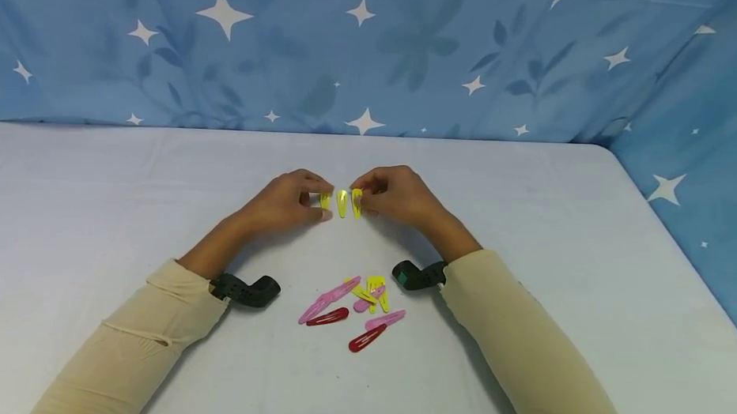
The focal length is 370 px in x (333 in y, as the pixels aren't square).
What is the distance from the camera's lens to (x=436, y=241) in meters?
0.41

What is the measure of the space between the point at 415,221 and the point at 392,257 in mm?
68

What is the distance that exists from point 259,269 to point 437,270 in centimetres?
20.0

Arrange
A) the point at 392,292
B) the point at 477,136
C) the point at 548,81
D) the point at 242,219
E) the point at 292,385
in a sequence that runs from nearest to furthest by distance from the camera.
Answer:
the point at 292,385
the point at 242,219
the point at 392,292
the point at 548,81
the point at 477,136

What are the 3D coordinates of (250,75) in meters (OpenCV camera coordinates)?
(-0.162, -0.199, 0.500)

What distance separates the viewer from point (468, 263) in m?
0.37

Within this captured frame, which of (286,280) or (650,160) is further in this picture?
(650,160)

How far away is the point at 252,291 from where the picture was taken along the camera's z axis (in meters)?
0.37

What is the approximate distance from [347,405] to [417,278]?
0.515ft

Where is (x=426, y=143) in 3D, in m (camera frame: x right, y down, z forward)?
(0.095, -0.116, 0.631)

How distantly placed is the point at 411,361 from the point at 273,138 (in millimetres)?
414

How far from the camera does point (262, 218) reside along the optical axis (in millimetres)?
393

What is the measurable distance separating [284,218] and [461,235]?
19.1 cm

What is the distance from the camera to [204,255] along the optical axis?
348 millimetres

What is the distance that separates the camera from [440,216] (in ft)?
1.36

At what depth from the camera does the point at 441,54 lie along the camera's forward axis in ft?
1.61

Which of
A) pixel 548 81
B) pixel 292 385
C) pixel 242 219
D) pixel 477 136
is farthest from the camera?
pixel 477 136

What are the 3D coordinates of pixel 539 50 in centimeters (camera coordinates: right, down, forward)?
(21.7, -22.2, 51.3)

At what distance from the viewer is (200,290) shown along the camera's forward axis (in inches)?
12.99

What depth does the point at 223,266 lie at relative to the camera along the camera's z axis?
14.35 inches

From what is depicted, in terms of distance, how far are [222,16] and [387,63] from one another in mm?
210

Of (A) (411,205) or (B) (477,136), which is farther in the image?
(B) (477,136)
